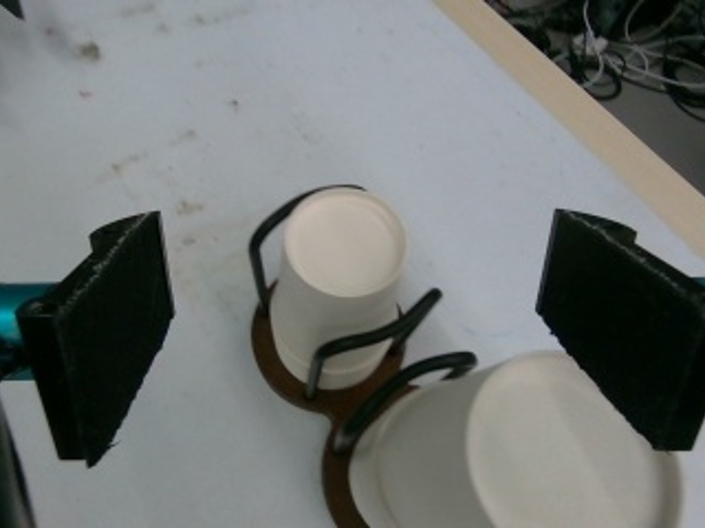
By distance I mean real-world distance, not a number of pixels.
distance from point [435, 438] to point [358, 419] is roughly 0.06 m
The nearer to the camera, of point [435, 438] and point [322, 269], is point [435, 438].
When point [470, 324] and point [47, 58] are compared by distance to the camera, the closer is point [470, 324].
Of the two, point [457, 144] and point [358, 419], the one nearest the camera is point [358, 419].
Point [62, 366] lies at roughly 0.07 m from the camera.
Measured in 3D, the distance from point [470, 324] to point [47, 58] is 0.45 m.
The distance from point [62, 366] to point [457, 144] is 0.40 m.
